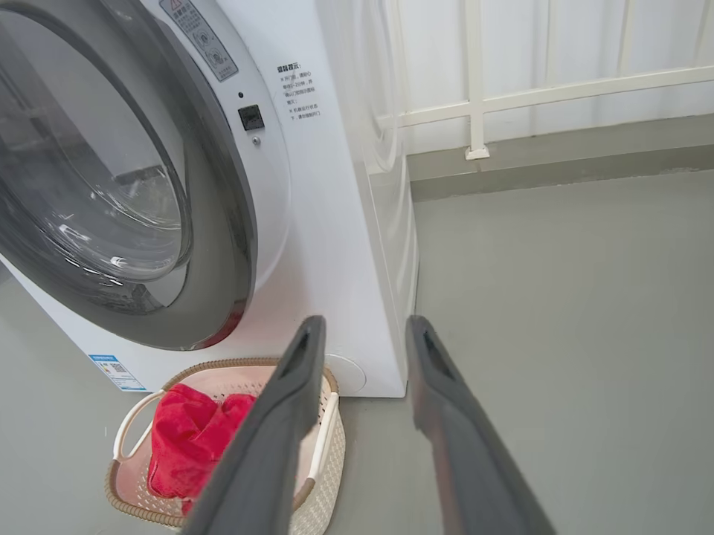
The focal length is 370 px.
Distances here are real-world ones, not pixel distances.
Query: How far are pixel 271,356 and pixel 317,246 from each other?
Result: About 24.4 centimeters
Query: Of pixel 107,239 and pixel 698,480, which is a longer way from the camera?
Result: Pixel 107,239
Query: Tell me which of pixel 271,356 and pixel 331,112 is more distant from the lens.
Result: Pixel 271,356
